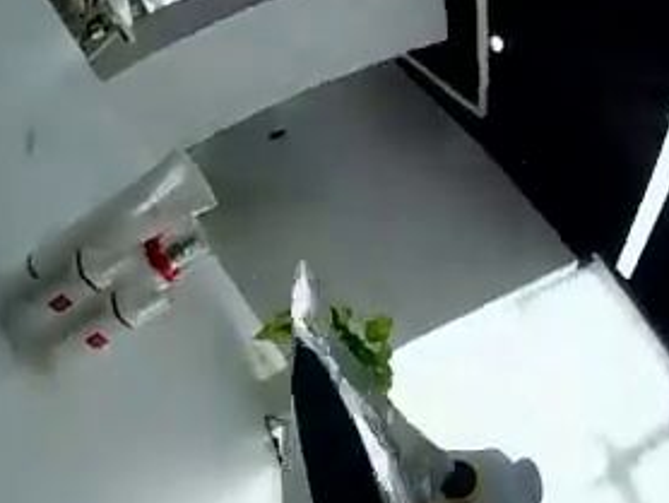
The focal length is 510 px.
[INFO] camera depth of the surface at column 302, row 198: 341.6 cm.
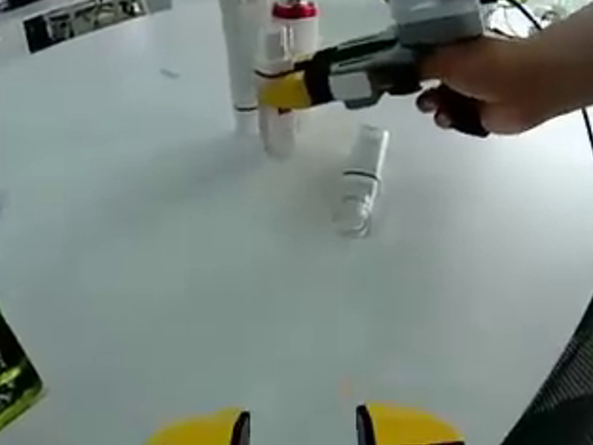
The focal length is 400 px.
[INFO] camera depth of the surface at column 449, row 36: 24.9 cm.
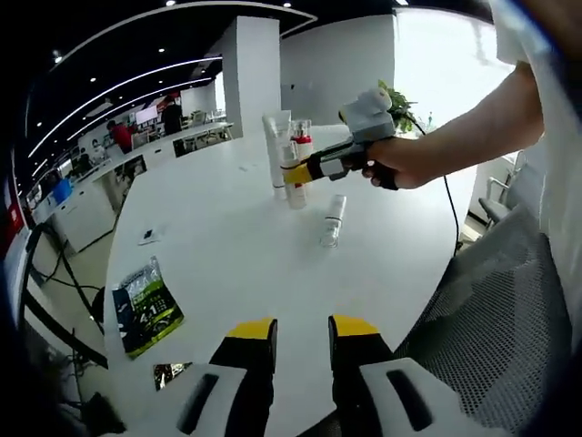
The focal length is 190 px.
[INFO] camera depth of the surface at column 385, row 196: 41.5 cm.
